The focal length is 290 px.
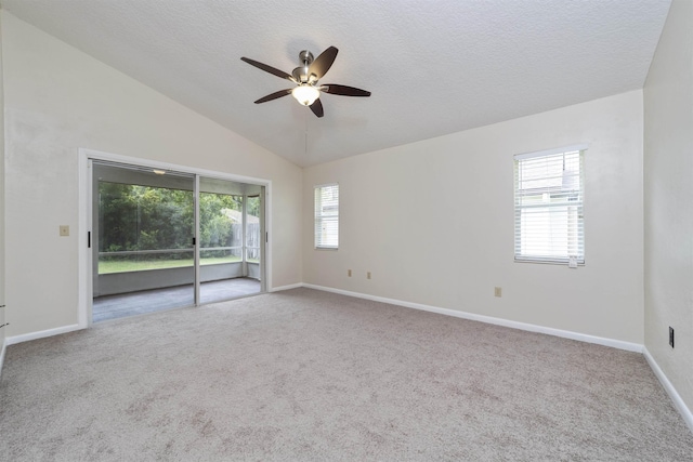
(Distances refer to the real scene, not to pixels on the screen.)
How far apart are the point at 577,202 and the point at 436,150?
5.79 feet

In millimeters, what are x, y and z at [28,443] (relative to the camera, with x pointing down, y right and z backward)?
(1165, -1744, -1591)

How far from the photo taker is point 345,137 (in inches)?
178

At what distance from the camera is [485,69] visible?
9.07 ft

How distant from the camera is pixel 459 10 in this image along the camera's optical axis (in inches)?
86.5

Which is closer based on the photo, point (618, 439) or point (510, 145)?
point (618, 439)

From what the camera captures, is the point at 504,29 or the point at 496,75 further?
the point at 496,75

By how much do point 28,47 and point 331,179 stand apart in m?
4.07

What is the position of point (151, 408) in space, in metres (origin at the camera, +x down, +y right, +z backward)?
(1.16, -1.28, -1.90)

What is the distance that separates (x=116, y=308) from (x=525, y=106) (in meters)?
6.04

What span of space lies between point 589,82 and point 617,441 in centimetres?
291

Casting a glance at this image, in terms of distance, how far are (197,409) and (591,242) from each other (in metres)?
3.81

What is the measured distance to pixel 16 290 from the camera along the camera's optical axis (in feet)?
9.97

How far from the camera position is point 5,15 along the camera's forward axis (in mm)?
2992

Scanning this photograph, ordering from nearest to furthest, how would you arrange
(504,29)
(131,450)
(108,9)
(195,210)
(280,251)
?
(131,450) < (504,29) < (108,9) < (195,210) < (280,251)

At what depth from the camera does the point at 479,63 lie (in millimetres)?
2701

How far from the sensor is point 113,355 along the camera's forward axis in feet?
8.96

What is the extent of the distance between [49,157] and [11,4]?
1475mm

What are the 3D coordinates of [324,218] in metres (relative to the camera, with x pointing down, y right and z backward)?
(-0.26, -0.44, -5.73)

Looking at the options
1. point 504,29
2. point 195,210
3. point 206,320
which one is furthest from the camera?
point 195,210

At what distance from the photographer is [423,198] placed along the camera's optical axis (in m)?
4.24

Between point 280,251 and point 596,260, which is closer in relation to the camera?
point 596,260

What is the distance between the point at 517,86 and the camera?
2914 millimetres
